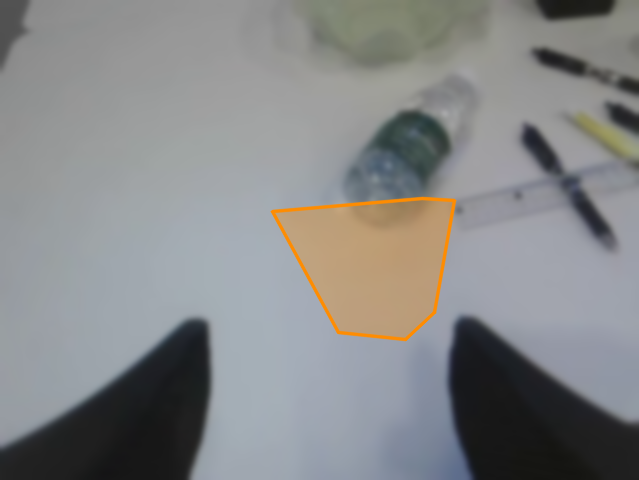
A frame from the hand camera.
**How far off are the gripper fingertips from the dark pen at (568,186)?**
About 36.4 cm

